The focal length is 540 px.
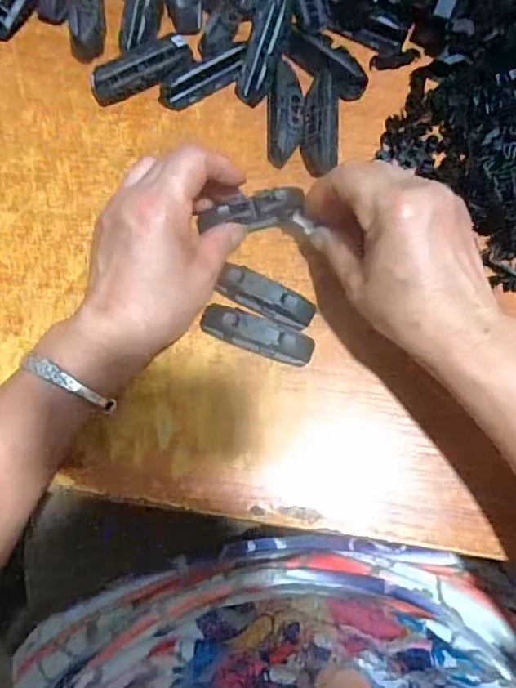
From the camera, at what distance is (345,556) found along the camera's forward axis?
0.40m

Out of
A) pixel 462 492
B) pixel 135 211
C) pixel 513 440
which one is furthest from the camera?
pixel 462 492

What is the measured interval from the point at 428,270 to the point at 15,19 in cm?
35.1

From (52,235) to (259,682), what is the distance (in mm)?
296

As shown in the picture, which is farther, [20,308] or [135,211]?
[20,308]

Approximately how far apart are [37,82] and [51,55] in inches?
0.93

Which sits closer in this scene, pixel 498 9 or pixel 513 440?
pixel 513 440

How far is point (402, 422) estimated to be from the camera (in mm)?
345

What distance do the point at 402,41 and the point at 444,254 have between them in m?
0.22

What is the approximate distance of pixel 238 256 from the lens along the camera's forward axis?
36.6 centimetres

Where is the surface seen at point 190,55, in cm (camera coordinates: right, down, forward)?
(-4.8, -20.7, 38.7)

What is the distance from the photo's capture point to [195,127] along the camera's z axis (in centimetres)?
38.6

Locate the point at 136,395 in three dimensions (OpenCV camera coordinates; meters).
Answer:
(-0.077, 0.033, 0.344)

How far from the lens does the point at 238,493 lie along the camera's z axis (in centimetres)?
33.6

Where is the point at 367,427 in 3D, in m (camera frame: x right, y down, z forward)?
(0.070, 0.054, 0.346)

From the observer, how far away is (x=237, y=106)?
38.9 cm

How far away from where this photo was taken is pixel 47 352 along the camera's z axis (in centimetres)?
29.0

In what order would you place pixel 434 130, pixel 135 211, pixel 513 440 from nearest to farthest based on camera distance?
1. pixel 513 440
2. pixel 135 211
3. pixel 434 130

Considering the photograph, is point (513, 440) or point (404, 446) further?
point (404, 446)

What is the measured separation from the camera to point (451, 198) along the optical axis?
27.5cm

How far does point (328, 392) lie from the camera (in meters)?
0.35

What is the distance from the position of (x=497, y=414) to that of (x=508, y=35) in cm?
25.5

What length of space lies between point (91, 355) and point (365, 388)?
0.17 metres
